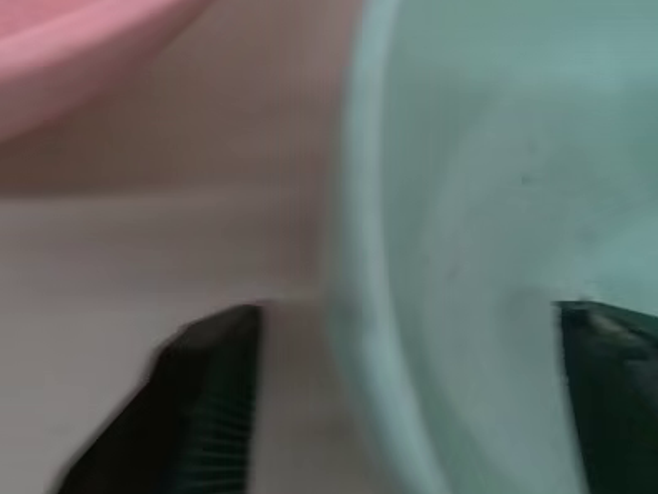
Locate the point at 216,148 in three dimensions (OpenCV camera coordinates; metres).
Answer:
(-0.019, -0.017, 0.113)

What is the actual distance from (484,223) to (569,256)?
0.065 ft

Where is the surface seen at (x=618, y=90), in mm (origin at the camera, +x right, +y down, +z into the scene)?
(58, -31, 129)

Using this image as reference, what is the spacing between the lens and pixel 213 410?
76 millimetres

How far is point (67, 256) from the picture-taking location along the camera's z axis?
0.11 meters

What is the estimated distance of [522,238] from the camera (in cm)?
12.0

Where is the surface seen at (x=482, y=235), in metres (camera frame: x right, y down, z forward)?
(0.028, -0.002, 0.117)

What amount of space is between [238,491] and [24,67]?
0.05m

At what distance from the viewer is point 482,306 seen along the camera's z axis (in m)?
0.11

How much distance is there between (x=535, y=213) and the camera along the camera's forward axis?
123 mm

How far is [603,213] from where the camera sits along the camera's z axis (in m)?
0.13

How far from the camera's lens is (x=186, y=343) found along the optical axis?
0.269 ft

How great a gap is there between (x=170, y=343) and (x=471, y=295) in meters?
0.05

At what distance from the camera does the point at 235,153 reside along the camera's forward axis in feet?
0.37

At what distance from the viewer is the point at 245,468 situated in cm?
8.4
